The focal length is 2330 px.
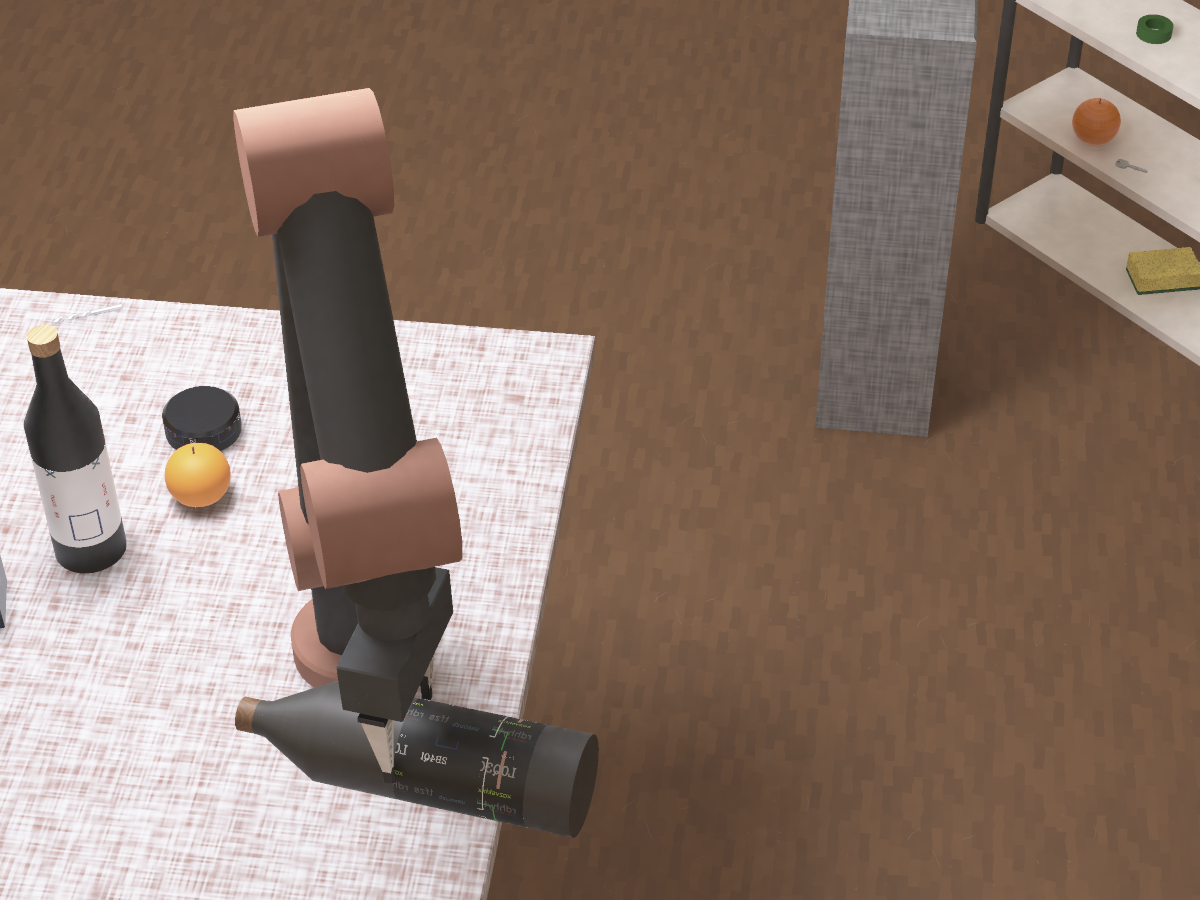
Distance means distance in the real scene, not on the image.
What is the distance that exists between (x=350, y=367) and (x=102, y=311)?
106.5 centimetres

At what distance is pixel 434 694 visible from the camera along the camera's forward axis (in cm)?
233.5

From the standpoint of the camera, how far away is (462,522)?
250.8 cm

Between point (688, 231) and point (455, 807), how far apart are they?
7.379 feet

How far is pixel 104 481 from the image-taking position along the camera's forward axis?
2.39 meters

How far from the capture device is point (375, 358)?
1782mm

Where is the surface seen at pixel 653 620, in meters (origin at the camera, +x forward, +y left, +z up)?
(3.429, -0.079, -0.251)

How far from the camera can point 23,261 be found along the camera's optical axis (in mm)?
4039

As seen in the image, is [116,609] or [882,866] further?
[882,866]

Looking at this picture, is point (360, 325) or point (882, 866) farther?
point (882, 866)

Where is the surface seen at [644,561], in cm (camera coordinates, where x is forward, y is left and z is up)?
(351.5, -6.7, -16.8)

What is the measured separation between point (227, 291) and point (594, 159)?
0.72 meters

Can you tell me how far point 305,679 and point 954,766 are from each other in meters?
1.20

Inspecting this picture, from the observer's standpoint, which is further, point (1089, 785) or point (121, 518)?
point (1089, 785)

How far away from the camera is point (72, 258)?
159.23 inches

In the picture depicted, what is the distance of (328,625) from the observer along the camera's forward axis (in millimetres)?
2302

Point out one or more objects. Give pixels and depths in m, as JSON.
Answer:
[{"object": "bottle", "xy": [439, 757], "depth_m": 1.946}]

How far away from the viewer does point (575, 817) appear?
1951 millimetres
